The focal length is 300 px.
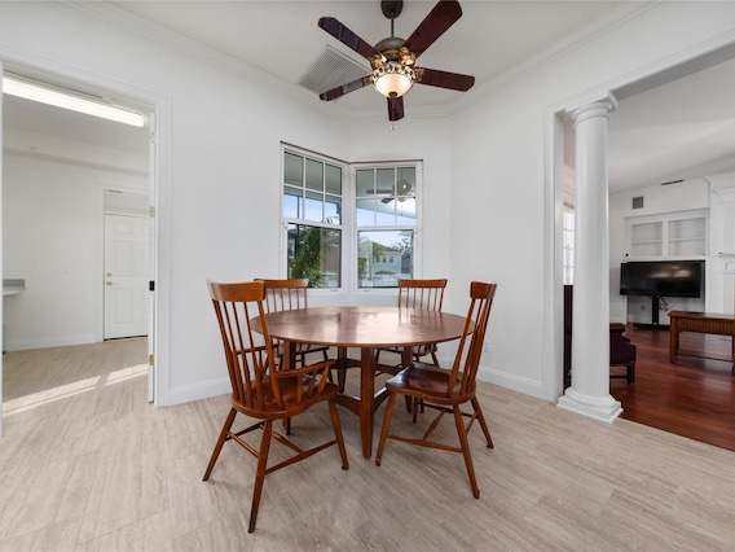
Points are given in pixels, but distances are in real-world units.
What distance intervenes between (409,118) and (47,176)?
4.83 meters

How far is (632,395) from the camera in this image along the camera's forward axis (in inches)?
103

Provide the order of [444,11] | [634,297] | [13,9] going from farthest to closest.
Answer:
1. [634,297]
2. [13,9]
3. [444,11]

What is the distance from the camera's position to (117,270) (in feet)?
15.3

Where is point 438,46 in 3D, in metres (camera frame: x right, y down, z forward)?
(0.58, -1.87, 2.47)

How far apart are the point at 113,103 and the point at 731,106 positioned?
576 cm

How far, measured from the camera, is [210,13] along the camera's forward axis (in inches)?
87.2

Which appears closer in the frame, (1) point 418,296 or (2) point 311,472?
(2) point 311,472

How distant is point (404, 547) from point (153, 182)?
110 inches

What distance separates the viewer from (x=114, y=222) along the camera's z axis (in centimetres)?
464

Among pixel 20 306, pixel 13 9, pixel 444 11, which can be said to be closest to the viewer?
pixel 444 11

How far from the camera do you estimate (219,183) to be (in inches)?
104

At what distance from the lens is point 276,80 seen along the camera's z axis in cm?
293

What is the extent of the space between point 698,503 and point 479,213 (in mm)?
2386

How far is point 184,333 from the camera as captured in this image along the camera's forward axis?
248 centimetres

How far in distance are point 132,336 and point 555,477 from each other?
565 centimetres

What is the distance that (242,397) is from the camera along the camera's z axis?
1423 millimetres

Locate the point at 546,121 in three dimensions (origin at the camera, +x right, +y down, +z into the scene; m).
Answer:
(1.50, -1.29, 2.53)

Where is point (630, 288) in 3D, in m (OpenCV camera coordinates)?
(5.42, 0.25, 6.18)

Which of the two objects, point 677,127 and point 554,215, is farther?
point 677,127

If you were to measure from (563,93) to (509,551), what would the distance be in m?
3.01

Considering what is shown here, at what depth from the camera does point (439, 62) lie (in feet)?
8.78

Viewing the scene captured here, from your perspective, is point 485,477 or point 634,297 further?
point 634,297
